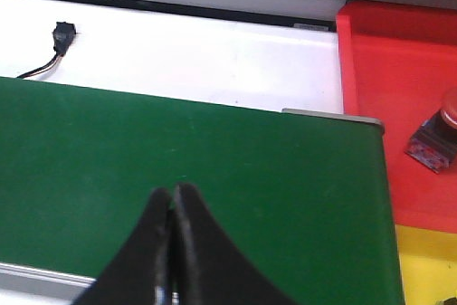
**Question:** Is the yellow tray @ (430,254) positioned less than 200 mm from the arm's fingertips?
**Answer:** nope

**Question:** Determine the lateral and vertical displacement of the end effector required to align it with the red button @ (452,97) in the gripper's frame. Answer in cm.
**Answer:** right: 22.1 cm, then down: 5.3 cm

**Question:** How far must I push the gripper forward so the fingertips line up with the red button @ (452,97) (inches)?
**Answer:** 9.4 in

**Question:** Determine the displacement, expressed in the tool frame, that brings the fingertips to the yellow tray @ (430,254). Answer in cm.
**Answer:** right: 20.0 cm, then down: 16.6 cm, then forward: 19.1 cm

